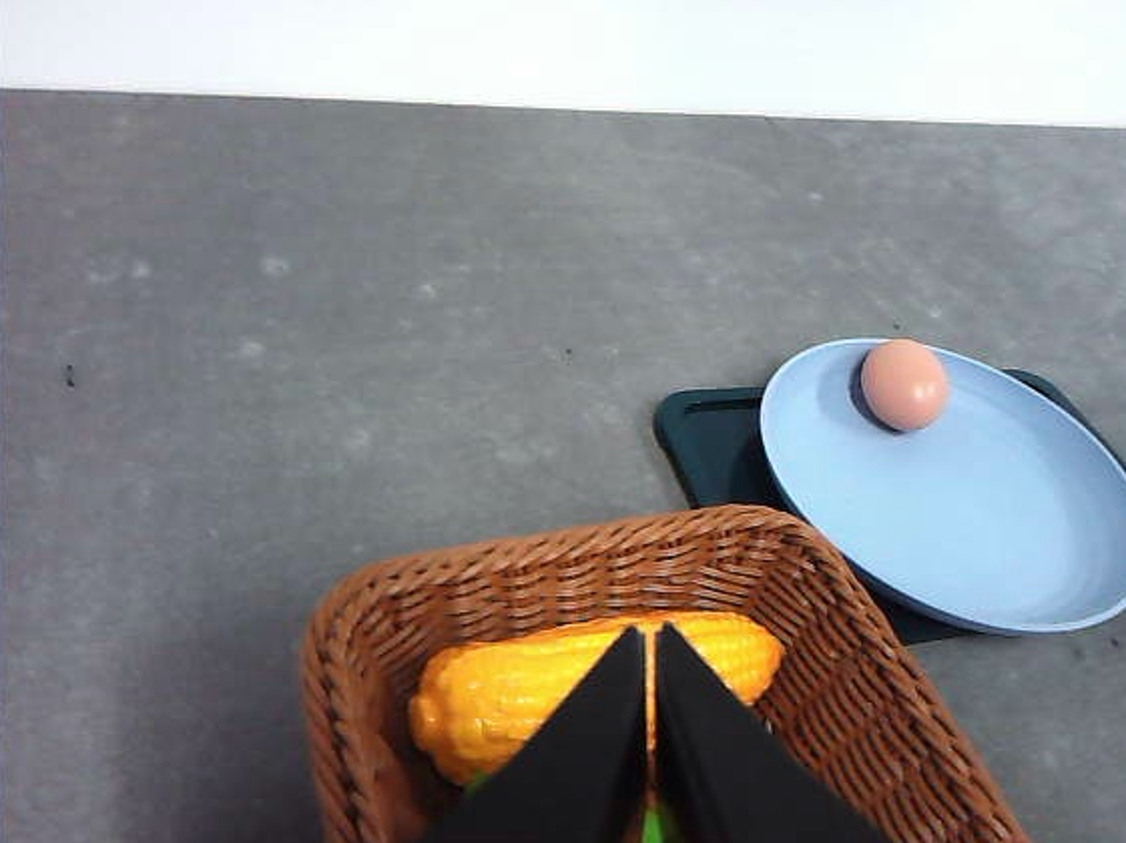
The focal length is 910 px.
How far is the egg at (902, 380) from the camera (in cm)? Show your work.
True size ≈ 5.3 cm
Edges: (889, 340), (918, 428)
Size in pixels = √((918 - 889)² + (428 - 340)²) = 93 px
Distance from the camera = focal length × true size / size in pixels = 910 × 5.3 / 93 = 51.9 cm
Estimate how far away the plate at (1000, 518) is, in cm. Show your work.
True size ≈ 20.5 cm
Edges: (798, 355), (1114, 613)
Size in pixels = √((1114 - 798)² + (613 - 355)²) = 408 px
Distance from the camera = focal length × true size / size in pixels = 910 × 20.5 / 408 = 45.7 cm
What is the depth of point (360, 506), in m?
0.405
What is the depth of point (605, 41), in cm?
71.3
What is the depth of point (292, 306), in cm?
49.3
